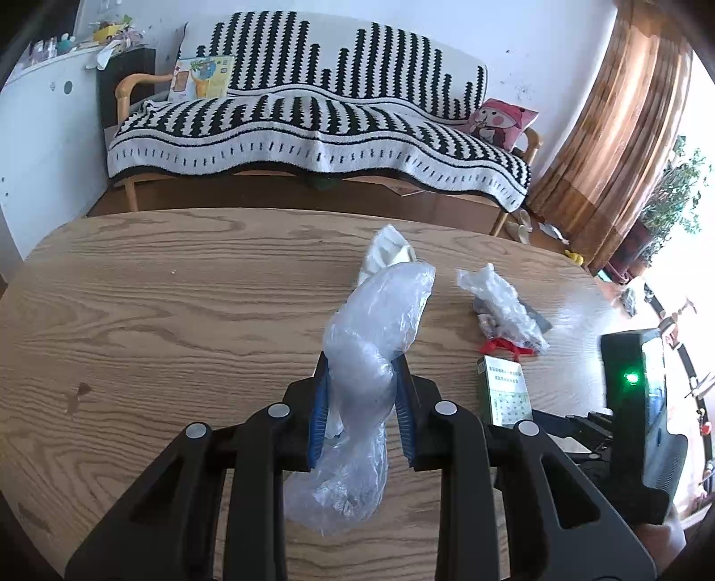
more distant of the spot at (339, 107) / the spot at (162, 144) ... spot at (339, 107)
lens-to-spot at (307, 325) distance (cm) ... 25.3
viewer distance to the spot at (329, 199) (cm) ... 124.0
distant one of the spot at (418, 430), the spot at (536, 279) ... spot at (536, 279)
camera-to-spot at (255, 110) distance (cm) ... 66.6
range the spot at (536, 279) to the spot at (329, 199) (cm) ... 103.0
